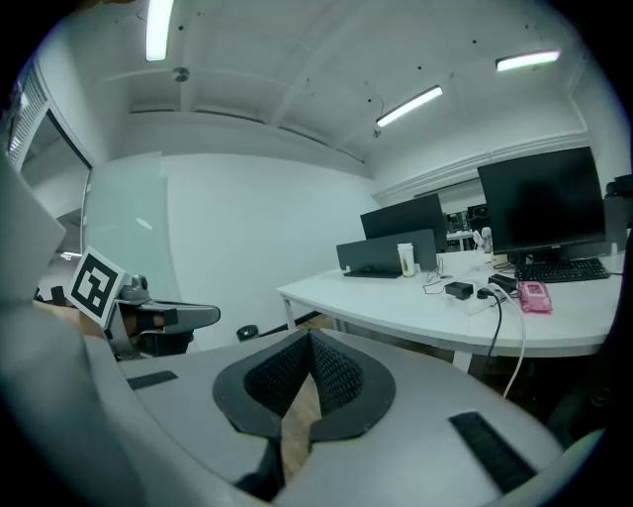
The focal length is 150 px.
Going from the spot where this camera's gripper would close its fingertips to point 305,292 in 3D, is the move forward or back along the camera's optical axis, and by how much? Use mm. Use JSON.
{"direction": "forward", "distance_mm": 843}

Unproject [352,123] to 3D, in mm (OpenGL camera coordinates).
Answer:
(765, 2650, -2410)

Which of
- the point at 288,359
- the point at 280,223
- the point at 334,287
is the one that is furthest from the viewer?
the point at 280,223

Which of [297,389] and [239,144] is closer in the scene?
[297,389]

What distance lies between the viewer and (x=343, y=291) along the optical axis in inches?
31.96

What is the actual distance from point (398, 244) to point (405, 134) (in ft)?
11.079

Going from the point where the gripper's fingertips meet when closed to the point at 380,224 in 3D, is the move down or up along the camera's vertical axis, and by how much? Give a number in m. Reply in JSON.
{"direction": "up", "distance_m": 0.281}

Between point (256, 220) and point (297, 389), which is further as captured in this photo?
point (256, 220)

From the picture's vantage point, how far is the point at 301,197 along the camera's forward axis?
2.177 meters

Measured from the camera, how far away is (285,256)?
191.0cm

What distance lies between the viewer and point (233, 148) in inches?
65.64

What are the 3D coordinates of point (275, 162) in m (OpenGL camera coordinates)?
(-0.591, 1.364, -1.997)

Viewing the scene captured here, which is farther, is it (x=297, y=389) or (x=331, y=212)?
(x=331, y=212)

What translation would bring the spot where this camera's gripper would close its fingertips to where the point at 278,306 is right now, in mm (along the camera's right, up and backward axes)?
(-447, -603, -1668)

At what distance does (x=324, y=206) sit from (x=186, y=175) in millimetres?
2009

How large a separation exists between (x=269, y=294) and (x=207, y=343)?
90.0 centimetres

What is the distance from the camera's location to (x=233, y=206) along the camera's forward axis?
63.13 inches

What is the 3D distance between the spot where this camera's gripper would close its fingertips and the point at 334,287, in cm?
84.6

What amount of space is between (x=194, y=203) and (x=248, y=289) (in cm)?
115.6

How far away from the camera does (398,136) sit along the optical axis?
8.585 ft

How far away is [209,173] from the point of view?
1.454 m

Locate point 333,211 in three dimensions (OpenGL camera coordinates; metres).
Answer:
(0.328, 0.736, -2.519)

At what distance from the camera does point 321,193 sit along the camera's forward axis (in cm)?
243.0

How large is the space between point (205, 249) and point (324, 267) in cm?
160.2

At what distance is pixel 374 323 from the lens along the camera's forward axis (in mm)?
464

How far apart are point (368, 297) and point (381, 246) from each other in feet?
1.552

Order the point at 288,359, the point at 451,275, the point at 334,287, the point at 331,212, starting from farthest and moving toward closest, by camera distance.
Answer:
the point at 331,212 > the point at 334,287 > the point at 451,275 > the point at 288,359
